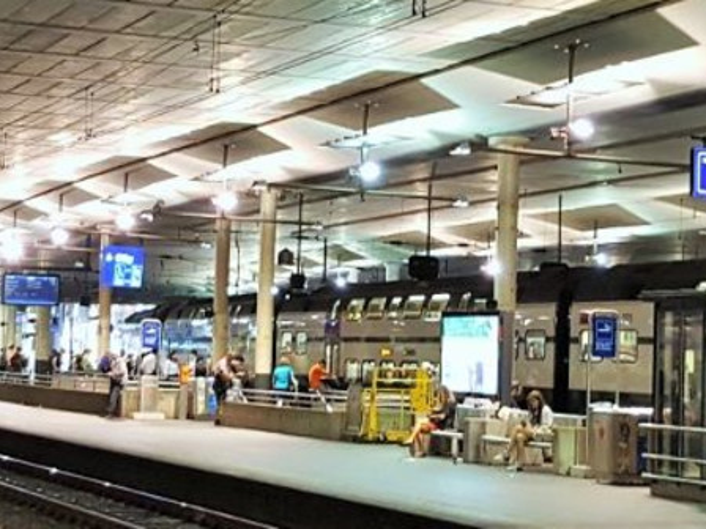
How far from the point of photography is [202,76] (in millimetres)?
24425

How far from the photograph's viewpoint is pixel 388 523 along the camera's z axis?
15.3 metres

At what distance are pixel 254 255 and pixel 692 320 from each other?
141 ft

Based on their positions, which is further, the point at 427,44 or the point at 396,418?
the point at 396,418

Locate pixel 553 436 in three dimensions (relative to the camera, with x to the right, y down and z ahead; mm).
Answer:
(2470, 2123, 20797)

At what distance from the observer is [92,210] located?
46.6m

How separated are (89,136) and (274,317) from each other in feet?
40.4

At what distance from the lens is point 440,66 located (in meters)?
23.1

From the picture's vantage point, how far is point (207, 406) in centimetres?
3449

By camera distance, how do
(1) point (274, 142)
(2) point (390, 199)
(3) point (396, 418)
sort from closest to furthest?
(3) point (396, 418)
(1) point (274, 142)
(2) point (390, 199)

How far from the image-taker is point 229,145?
107 feet

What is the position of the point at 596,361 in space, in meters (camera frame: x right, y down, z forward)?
(3.86, 1.54, 26.79)

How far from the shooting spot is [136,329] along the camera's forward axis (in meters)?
58.8

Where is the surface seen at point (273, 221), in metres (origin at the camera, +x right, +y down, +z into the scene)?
(-1.45, -0.79, 31.35)

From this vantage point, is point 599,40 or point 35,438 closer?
point 599,40

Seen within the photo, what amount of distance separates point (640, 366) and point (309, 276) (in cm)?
4211

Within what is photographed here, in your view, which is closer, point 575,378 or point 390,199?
point 575,378

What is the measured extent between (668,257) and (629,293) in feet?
70.0

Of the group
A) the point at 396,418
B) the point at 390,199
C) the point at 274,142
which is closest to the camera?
the point at 396,418

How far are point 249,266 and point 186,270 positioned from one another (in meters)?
3.47

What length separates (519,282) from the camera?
31032 millimetres

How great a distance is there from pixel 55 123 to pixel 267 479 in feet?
41.9

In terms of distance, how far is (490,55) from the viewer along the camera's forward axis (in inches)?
873
